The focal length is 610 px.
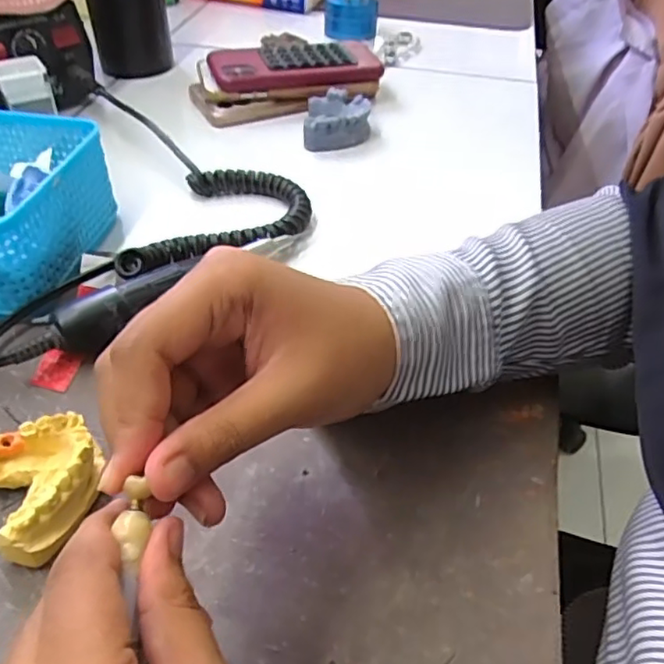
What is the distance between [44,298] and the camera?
346 mm

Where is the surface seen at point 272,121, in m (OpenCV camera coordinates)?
(-0.052, -0.182, 0.547)

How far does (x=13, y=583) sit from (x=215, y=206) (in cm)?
29.1

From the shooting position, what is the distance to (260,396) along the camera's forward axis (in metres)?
0.192

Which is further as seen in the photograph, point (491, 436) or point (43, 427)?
point (491, 436)

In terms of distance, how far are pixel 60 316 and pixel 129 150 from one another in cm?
23.3

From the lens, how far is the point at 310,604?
0.769ft

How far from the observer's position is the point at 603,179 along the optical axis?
89.1 centimetres

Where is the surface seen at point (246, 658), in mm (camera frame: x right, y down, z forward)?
(-32, 122, 219)

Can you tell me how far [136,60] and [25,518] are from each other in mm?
495

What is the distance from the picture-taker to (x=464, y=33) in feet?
2.432

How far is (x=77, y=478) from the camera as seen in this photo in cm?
24.9

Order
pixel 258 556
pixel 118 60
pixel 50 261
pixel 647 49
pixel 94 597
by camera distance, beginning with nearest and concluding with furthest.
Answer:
pixel 94 597
pixel 258 556
pixel 50 261
pixel 118 60
pixel 647 49

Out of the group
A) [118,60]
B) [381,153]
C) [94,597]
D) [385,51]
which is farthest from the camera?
[385,51]

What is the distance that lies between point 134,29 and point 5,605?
0.526 meters

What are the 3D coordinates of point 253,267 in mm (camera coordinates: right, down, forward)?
(-26, -21, 205)

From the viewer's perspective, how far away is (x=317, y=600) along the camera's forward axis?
236 mm

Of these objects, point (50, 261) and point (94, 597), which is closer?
point (94, 597)

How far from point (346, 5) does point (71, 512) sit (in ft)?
2.018

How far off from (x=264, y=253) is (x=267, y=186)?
84mm

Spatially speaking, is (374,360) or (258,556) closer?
(374,360)

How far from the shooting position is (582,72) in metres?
0.904

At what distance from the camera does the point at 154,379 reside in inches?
6.96
